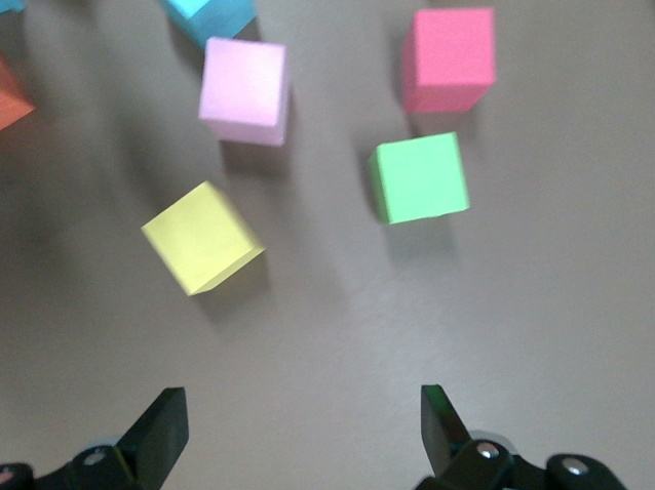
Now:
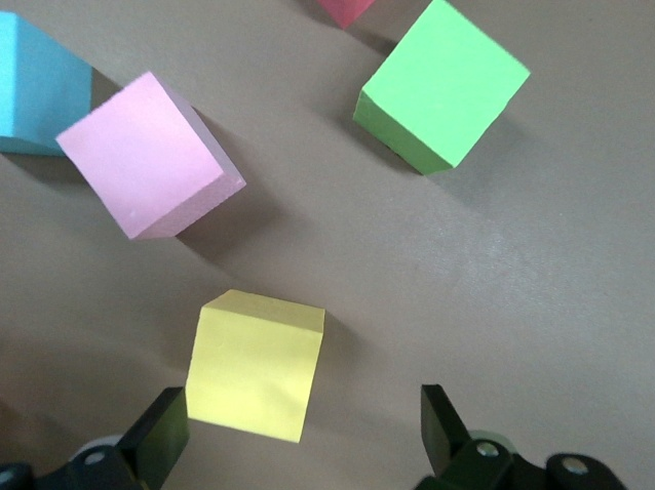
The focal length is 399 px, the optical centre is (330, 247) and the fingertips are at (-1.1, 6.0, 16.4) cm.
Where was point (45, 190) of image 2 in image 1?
[172, 56]
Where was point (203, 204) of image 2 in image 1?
[249, 135]
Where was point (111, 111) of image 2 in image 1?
[246, 49]
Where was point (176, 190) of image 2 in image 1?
[244, 113]
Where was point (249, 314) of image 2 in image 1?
[223, 208]
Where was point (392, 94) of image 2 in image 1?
[390, 160]
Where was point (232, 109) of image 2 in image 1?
[310, 100]
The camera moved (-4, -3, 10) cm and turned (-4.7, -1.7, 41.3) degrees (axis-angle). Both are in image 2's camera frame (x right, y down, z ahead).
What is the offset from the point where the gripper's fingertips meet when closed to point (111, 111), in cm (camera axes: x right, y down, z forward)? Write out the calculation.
Match in image 1: (246, 49)
Lens distortion: small
With the camera's turn undone = (246, 49) rotated by (4.7, 1.7, -41.3) degrees = (131, 117)
Parallax in x = 131 - 111 = 20 px
Pixels from centre = 131 - 330 = -199 px
Depth = (focal length * move right - pixels from centre * move ahead) / parallax = (399 * (-4) - (-199) * 10) / 20 = (-1596 - (-1990)) / 20 = 394 / 20 = 19.7 cm
Right of the camera: about -11.0 cm
Down from the camera: about -6.9 cm
From the fingertips = (right, down, depth) - fingertips = (-11.0, -6.9, 19.7) - (-1.1, 6.0, 16.4) = (-9.9, -12.9, 3.3) cm
Between the fingers? no
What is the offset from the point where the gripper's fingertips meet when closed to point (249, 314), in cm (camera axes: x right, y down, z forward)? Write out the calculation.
Match in image 1: (223, 208)
Lens distortion: small
With the camera's turn undone = (223, 208) rotated by (4.7, 1.7, -41.3) degrees = (224, 254)
Parallax in y = 254 - 314 = -60 px
Pixels from centre = 254 - 247 = 7 px
Depth = (focal length * move down - pixels from centre * move ahead) / parallax = (399 * (-3) - 7 * 10) / (-60) = (-1197 - 70) / (-60) = -1267 / (-60) = 21.1 cm
Right of the camera = (x - centre x) * depth / focal length = (249 - 330) * 21.1 / 399 = -4.3 cm
Down from the camera = (y - centre y) * depth / focal length = (314 - 247) * 21.1 / 399 = 3.5 cm
From the fingertips = (right, down, depth) - fingertips = (-4.3, 3.5, 21.1) - (-1.1, 6.0, 16.4) = (-3.2, -2.5, 4.7) cm
Between the fingers? no
